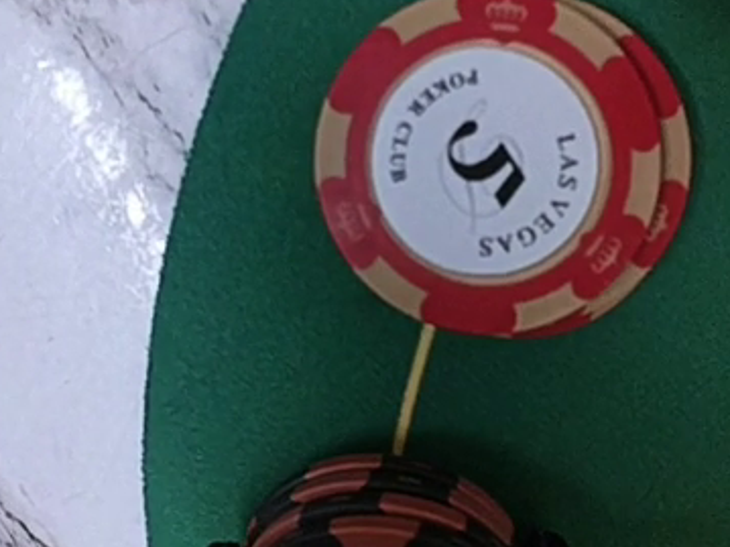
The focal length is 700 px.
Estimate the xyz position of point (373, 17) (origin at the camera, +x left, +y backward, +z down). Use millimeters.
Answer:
(-1, -85, -32)

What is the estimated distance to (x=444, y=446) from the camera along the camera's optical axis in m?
0.095

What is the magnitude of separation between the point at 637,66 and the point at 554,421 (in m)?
0.048

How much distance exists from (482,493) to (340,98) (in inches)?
2.10

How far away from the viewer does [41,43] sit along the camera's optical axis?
9.3cm

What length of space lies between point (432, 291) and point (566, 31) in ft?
0.110

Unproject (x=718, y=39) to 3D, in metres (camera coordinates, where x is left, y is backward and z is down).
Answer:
(-0.046, -0.079, -0.030)

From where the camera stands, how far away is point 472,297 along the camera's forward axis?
80 millimetres

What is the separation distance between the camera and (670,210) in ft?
0.256

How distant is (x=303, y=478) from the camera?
9.1 centimetres

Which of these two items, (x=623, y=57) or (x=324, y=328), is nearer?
(x=623, y=57)

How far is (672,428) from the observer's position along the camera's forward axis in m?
0.091

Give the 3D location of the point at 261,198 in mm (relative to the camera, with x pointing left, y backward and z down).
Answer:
(14, -91, -10)

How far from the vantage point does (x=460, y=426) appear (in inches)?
3.71

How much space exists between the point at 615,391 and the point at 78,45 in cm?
9.0

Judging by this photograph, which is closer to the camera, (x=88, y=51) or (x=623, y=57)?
(x=623, y=57)

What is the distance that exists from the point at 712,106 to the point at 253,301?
2.62 inches

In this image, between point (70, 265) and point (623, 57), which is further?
point (70, 265)

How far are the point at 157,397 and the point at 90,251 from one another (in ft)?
0.078

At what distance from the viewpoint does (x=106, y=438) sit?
4.12 inches

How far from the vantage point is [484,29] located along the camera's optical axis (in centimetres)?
7.4
